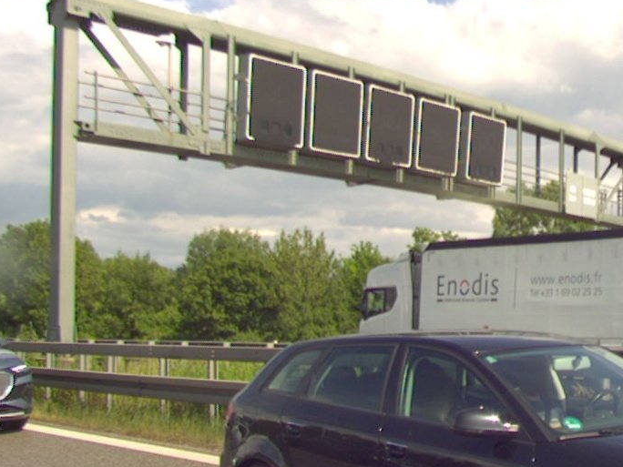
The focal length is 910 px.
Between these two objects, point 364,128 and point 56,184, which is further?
point 364,128

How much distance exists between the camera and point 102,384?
14.3 meters

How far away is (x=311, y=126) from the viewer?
21.6m

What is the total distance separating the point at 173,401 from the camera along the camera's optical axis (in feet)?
40.9

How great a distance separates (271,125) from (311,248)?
3544 centimetres

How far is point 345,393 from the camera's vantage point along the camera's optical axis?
6.06 meters

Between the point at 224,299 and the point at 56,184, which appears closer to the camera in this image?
the point at 56,184

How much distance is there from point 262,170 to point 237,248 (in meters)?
47.5

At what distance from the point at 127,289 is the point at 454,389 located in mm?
68425

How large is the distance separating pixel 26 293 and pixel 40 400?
7156 cm

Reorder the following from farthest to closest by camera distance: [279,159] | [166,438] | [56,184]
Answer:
[279,159]
[56,184]
[166,438]

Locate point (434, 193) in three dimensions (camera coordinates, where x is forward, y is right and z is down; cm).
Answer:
(2528, 344, -110)

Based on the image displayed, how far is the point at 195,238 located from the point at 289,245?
13.9 metres

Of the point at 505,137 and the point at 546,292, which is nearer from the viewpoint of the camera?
the point at 546,292

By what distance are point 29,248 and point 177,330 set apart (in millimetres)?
25698

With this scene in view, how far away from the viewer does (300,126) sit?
2128 centimetres

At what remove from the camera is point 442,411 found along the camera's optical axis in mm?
5490

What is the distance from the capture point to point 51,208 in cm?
1923

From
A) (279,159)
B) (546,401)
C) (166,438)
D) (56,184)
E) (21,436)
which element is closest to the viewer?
(546,401)

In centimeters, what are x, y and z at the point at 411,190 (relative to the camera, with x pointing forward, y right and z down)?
(2472, 273, -115)

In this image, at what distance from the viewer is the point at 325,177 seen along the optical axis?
2323 centimetres

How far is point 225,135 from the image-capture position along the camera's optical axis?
2102cm

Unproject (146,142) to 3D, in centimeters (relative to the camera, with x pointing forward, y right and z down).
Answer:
(1986, -325, -179)
